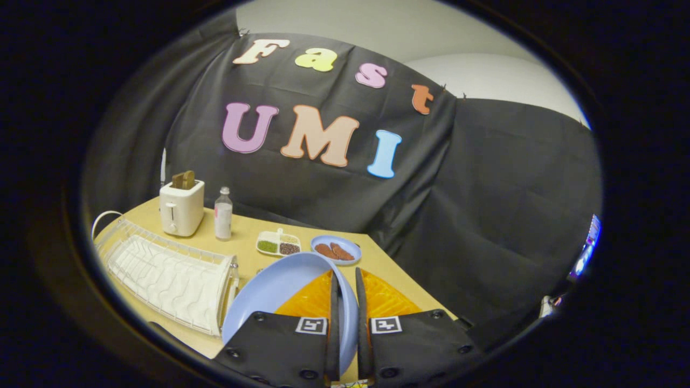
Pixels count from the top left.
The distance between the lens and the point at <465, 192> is 93.8 centimetres.
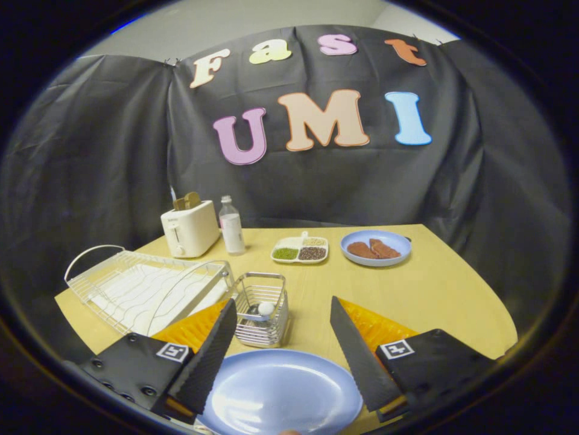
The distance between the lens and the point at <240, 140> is 88.5 centimetres.
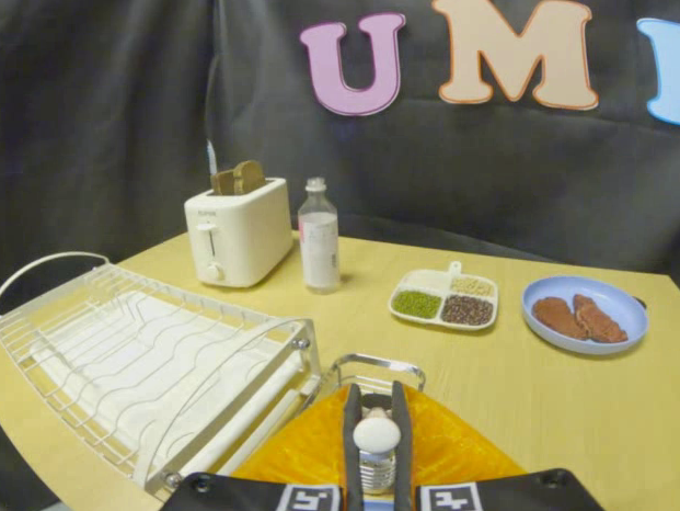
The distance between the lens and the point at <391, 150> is 84.0 centimetres.
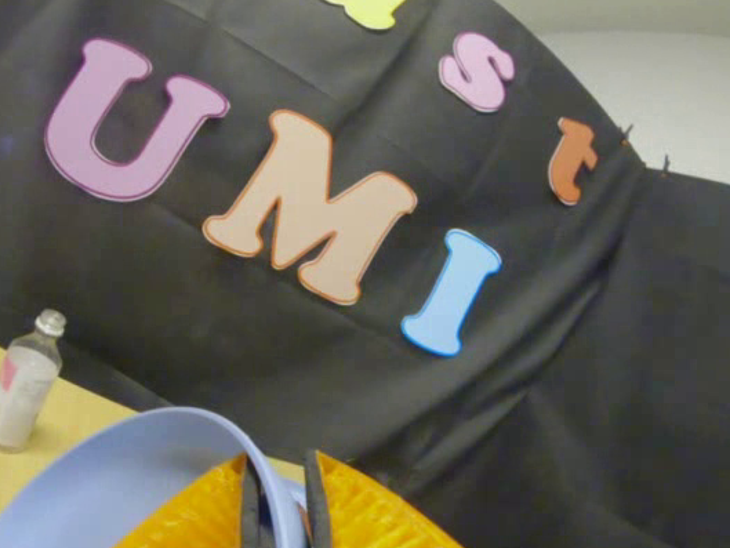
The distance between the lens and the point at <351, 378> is 94.9 centimetres.
